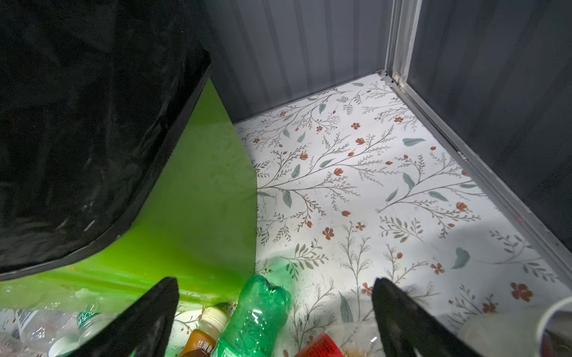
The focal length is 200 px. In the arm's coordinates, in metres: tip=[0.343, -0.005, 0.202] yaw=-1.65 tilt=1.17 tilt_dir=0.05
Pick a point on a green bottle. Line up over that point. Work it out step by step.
Green bottle: at (257, 321)
Where the gripper would land: (320, 324)
Error right in the image ≈ -0.060 m
Error up in the image ≈ 0.000 m
Image right, in the arm's axes = (cos(yaw), sin(yaw)) = (cos(-1.65), sin(-1.65)) = (-0.079, -0.997)
Image up, in the arm's axes = (-sin(yaw), cos(yaw)) = (0.997, -0.079)
Move = error right × image right + error up × image up = -0.060 × (-0.079, -0.997) + 0.000 × (0.997, -0.079) = (0.005, 0.060) m
Target = tip + move = (0.343, -0.005) + (0.005, 0.060) = (0.348, 0.055) m
Length of the move = √(0.005² + 0.060²) = 0.060 m
Lined up already (within 0.02 m)? 0.060 ≥ 0.02, so no
